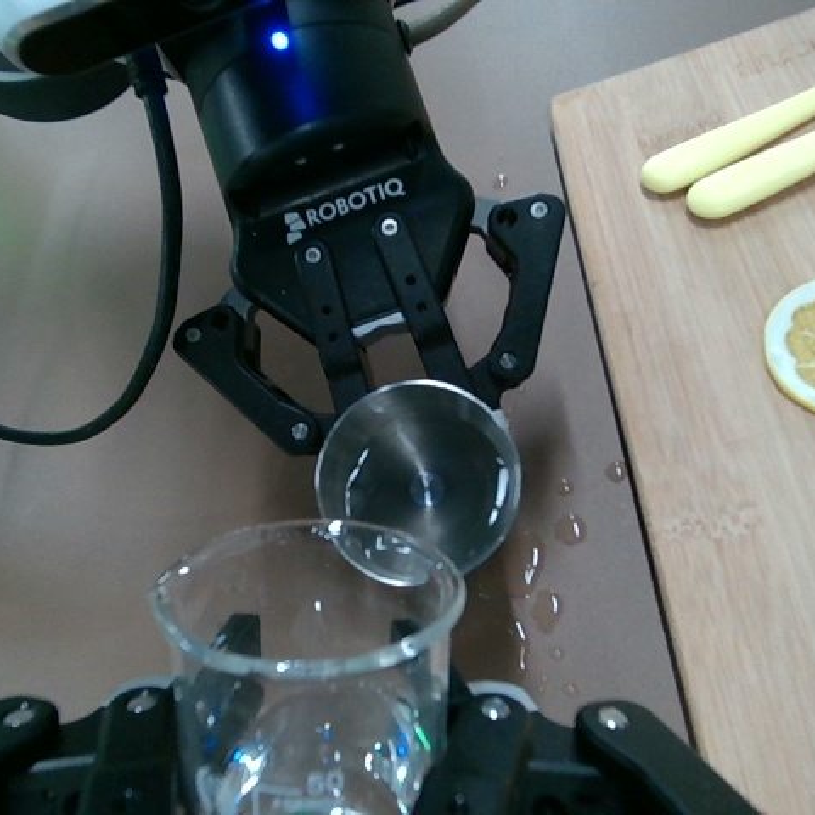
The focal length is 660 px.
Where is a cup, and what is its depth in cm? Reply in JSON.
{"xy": [308, 629], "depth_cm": 15.1}
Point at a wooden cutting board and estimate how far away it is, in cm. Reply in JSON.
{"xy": [780, 508], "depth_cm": 21.4}
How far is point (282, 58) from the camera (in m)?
0.19
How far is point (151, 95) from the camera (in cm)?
18.6
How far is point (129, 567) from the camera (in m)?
0.33
